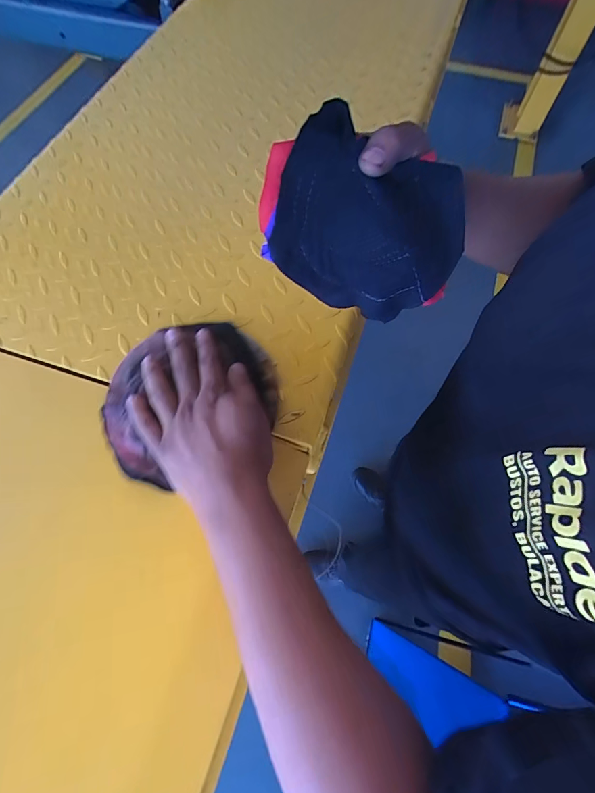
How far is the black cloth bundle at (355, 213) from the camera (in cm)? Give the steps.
Endpoints: (267, 159), (454, 269)
Real size ≈ 16.6 cm
Size in pixels = √((454 − 267)² + (269 − 159)²) = 217 px
Focal length ≈ 380 px
Distance = focal length × real size / size in pixels = 380 × 16.6 / 217 = 29.1 cm
